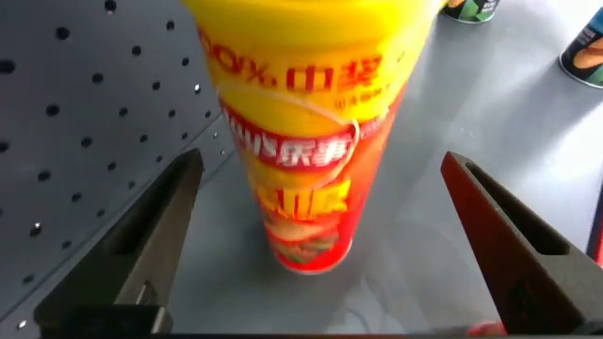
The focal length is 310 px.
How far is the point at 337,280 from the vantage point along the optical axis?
0.785 feet

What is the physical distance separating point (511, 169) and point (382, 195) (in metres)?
0.123

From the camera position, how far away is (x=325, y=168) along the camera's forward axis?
0.340 ft

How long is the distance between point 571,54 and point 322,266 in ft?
1.140

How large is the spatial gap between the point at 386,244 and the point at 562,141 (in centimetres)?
20.6

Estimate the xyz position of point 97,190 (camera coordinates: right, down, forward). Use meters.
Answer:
(-0.147, 0.012, 0.219)

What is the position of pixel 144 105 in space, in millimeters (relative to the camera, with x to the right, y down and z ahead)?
(-115, -49, 221)

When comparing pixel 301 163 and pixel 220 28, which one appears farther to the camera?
pixel 301 163

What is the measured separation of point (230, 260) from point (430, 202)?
0.175 metres

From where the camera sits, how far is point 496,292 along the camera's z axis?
0.302 feet

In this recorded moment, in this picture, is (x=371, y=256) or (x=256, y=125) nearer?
(x=256, y=125)

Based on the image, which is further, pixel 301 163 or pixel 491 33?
pixel 491 33

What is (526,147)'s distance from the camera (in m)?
0.295

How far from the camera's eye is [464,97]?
334 millimetres

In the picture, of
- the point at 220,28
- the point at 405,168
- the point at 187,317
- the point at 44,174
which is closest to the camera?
the point at 220,28

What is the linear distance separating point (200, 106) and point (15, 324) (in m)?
0.199

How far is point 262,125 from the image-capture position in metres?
0.090

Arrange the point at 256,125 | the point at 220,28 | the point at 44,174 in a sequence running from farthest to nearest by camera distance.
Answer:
the point at 44,174 → the point at 256,125 → the point at 220,28

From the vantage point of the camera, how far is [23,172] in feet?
0.580

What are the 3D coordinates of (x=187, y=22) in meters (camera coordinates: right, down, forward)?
(-0.081, -0.107, 0.216)

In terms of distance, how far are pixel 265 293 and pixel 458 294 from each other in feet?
0.469

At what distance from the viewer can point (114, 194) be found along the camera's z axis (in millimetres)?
231

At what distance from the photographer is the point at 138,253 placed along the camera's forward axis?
0.256 feet
